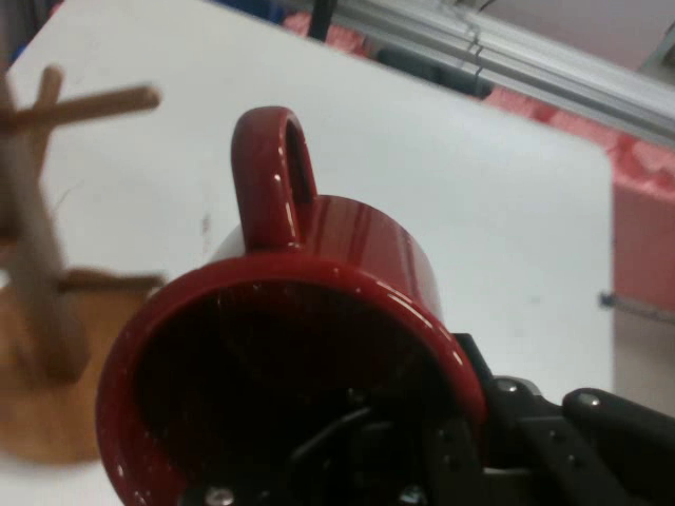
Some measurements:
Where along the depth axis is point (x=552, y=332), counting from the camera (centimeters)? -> Depth: 57.1 centimeters.
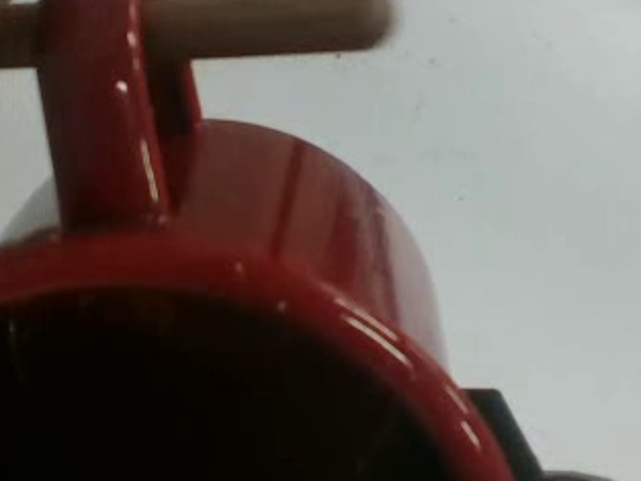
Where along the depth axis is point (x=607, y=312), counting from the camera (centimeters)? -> Depth: 53.4 centimeters.
